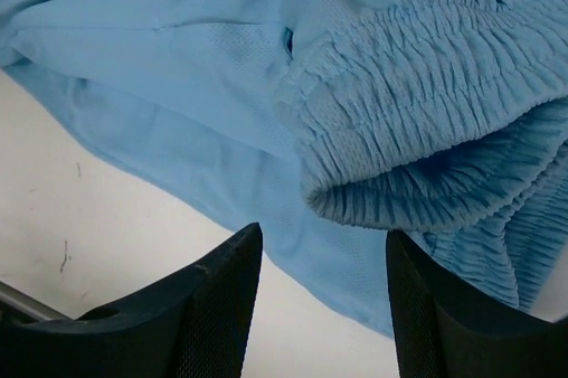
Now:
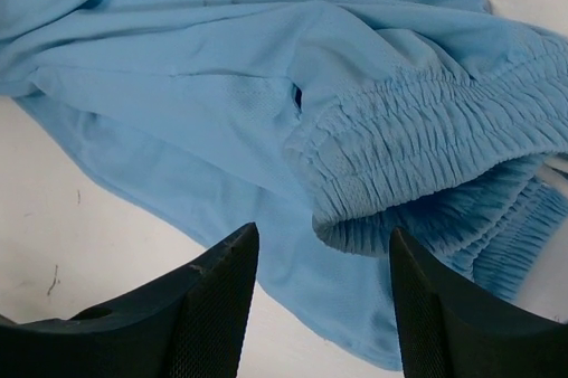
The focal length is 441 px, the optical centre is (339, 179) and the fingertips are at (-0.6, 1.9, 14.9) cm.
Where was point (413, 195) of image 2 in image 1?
[425, 151]
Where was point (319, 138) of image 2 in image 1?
[308, 84]
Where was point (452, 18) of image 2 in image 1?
out of view
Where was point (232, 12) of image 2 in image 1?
out of view
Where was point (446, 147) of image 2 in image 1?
[467, 87]
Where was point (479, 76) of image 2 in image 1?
out of view
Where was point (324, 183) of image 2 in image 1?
[313, 140]
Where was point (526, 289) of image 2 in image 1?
[567, 254]
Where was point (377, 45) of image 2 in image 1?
out of view
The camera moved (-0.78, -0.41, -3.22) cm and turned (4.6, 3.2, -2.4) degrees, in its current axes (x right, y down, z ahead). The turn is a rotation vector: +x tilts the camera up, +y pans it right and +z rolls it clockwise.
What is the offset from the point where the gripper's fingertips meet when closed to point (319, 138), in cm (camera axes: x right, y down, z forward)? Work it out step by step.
Same point in image 1: (308, 84)
Lens distortion: small
With the camera's turn undone = (308, 84) rotated by (-4.6, -3.2, 2.4) degrees = (287, 118)
Shift in x = 287 − 319 = -32 px
Pixels from centre = 287 − 339 = -52 px
Depth = (focal length × move right − pixels from centre × move ahead) ÷ shift = (441 × (-0.78) − (-52) × (-3.22)) ÷ (-32) = (-343.98 − 167.44) ÷ (-32) = -511.42 ÷ (-32) = 16.0 cm
Right of the camera = (x − centre x) × depth ÷ focal length = (319 − 339) × 16.0 ÷ 441 = -0.7 cm
Down from the camera = (y − centre y) × depth ÷ focal length = (138 − 179) × 16.0 ÷ 441 = -1.5 cm
From the fingertips = (right, down, depth) − fingertips = (-0.7, -1.5, 16.0) − (-0.6, 1.9, 14.9) = (-0.1, -3.4, 1.1) cm
Is that point where the fingertips would close? no
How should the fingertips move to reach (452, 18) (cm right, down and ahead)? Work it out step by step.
Same point in image 1: out of view, so can't triangulate
Depth by eye ≈ 20.1 cm
Right of the camera = (x − centre x) × depth ÷ focal length = (452 − 339) × 20.1 ÷ 441 = 5.2 cm
Down from the camera = (y − centre y) × depth ÷ focal length = (18 − 179) × 20.1 ÷ 441 = -7.3 cm
From the fingertips = (right, down, depth) − fingertips = (5.2, -7.3, 20.1) − (-0.6, 1.9, 14.9) = (5.8, -9.2, 5.2) cm
Is that point where the fingertips would close? no
